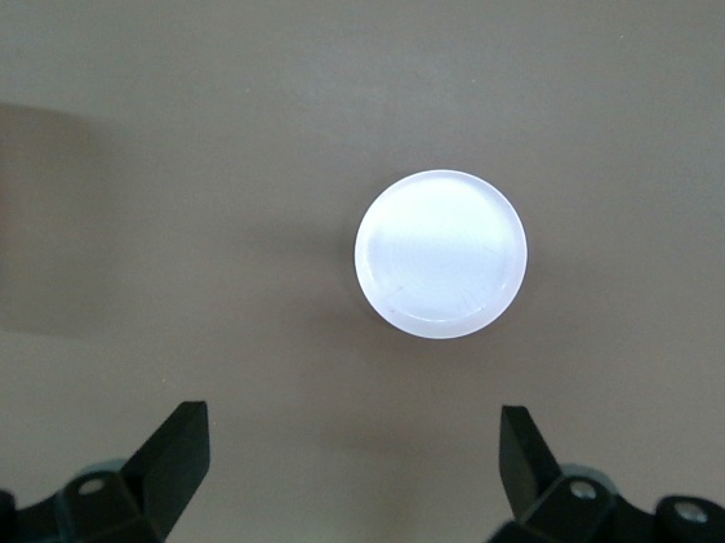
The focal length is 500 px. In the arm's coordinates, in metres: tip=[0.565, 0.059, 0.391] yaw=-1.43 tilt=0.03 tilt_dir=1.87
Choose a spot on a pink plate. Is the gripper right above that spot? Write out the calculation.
Pink plate: pixel (440, 254)
Where the gripper would land: (388, 247)
Offset right in the image ≈ 0.056 m
Offset up in the image ≈ -0.009 m
Image right, in the arm's axes = (cos(yaw), sin(yaw)) = (cos(-1.43), sin(-1.43)) = (0.140, -0.990)
Image up, in the arm's axes = (-sin(yaw), cos(yaw)) = (0.990, 0.140)
Move = offset right * image right + offset up * image up = 0.056 * (0.140, -0.990) + (-0.009) * (0.990, 0.140) = (-0.001, -0.057) m
New position = tip + move = (0.565, 0.059) + (-0.001, -0.057) = (0.564, 0.002) m
Length of the move = sqrt((-0.001)^2 + (-0.057)^2) = 0.057 m
Lined up (within 0.02 m)? 0.057 >= 0.02, so no
